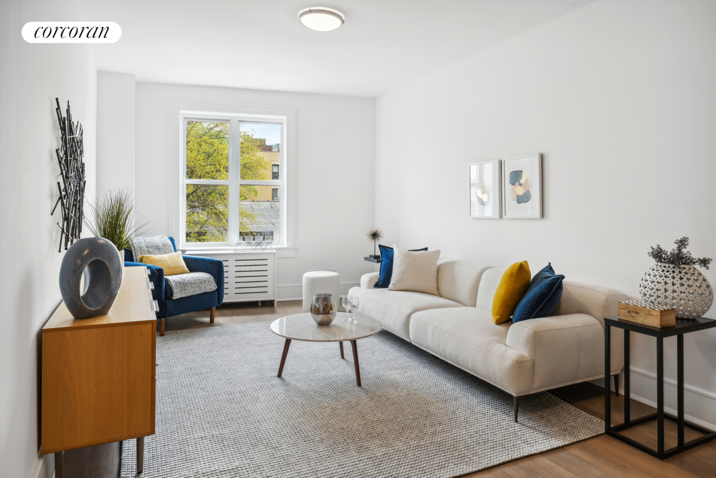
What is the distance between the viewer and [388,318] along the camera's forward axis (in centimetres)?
384

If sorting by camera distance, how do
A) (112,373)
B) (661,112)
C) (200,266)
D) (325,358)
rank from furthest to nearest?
(200,266), (325,358), (661,112), (112,373)

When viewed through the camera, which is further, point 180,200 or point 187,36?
point 180,200

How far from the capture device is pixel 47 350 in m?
1.80

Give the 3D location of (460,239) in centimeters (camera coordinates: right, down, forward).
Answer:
(100, 0, 448)

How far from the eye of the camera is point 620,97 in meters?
2.93

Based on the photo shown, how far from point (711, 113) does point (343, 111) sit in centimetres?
428

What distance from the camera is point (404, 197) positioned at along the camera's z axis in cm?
552

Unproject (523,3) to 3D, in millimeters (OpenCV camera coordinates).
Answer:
(1127, -1602, 3145)

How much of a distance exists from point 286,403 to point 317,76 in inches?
141

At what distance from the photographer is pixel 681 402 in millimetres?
2293

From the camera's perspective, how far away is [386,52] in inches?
167

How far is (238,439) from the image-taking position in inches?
93.0

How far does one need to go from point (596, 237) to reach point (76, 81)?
368 centimetres

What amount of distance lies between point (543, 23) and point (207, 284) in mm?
3750

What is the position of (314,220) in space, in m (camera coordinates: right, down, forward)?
(-0.57, -0.25, 6.00)

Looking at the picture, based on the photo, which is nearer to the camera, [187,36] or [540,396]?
[540,396]

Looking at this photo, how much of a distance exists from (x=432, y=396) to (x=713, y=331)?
62.8 inches

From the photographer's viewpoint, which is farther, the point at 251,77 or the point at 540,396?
the point at 251,77

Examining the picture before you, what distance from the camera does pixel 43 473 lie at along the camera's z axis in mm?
1902

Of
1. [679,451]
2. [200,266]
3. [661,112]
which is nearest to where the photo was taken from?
[679,451]

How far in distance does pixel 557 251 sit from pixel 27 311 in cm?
319

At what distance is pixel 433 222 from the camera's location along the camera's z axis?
16.1 ft
